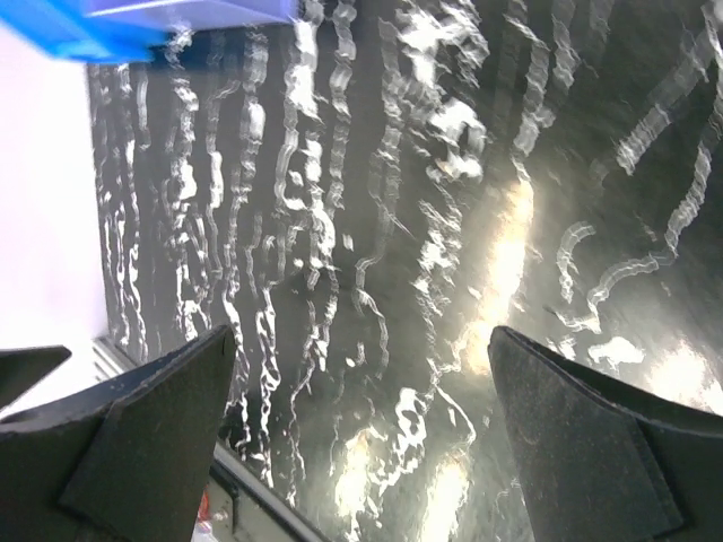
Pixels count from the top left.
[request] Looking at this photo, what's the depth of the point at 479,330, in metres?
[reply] 0.271 m
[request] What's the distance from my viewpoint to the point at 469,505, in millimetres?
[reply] 303 mm
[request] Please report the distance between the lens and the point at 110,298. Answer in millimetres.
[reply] 645 mm
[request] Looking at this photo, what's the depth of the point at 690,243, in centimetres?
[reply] 19.5 cm
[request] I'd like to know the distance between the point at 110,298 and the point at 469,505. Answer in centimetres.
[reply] 57.7 cm
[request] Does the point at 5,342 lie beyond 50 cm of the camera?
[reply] Yes
